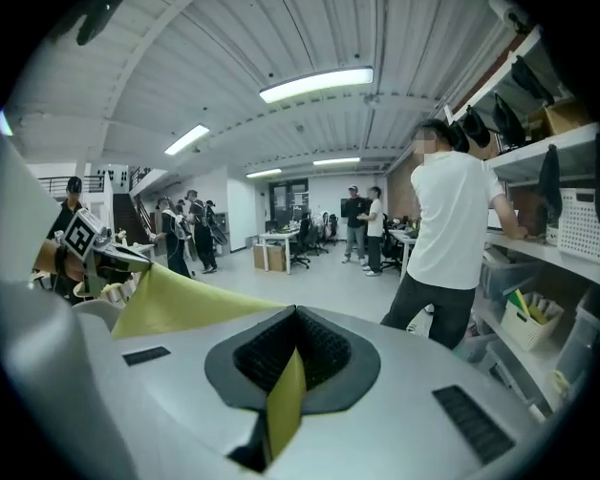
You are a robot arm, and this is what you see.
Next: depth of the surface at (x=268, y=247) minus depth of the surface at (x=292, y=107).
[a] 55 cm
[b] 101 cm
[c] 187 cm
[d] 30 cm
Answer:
[b]
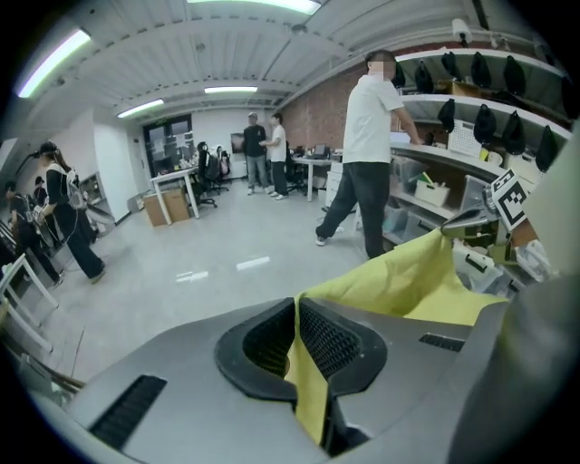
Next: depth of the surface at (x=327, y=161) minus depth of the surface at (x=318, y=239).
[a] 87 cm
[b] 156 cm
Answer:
[a]
